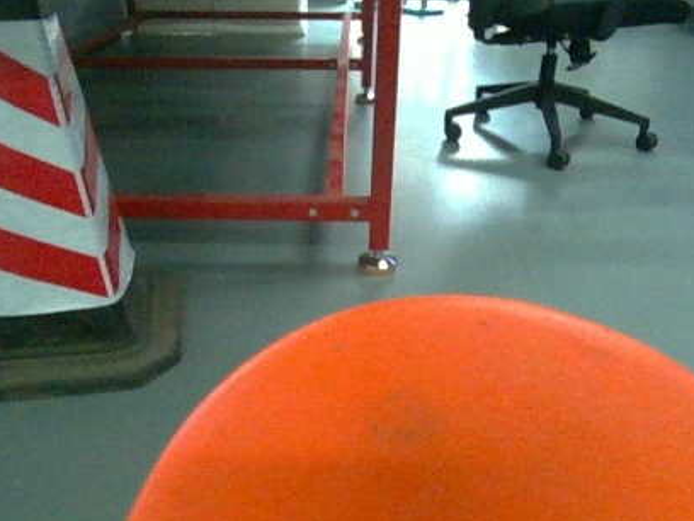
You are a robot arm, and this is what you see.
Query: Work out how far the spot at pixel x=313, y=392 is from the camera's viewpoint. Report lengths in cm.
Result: 8.6 cm
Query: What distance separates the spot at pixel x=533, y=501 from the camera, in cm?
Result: 7.1 cm
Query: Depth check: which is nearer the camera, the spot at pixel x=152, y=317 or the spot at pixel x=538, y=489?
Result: the spot at pixel x=538, y=489
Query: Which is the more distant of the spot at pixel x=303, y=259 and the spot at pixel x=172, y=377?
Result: the spot at pixel x=303, y=259
